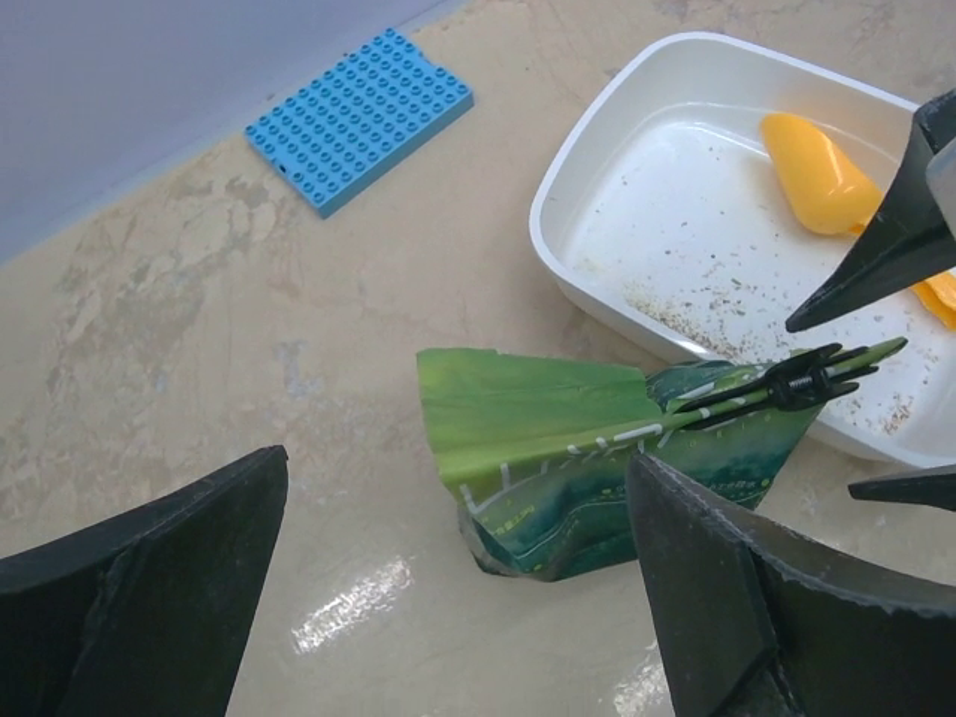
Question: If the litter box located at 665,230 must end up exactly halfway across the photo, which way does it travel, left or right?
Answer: Left

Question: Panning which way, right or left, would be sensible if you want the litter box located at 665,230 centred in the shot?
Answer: Right

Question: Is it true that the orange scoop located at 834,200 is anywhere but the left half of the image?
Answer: Yes

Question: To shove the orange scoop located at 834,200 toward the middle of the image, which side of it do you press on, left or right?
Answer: Right

